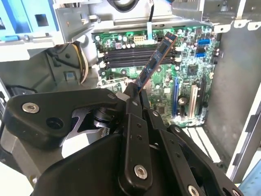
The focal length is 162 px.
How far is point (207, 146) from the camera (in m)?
0.37
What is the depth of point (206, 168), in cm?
8.7
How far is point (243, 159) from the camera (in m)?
0.26
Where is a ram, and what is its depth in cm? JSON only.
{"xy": [153, 65], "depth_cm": 14.6}
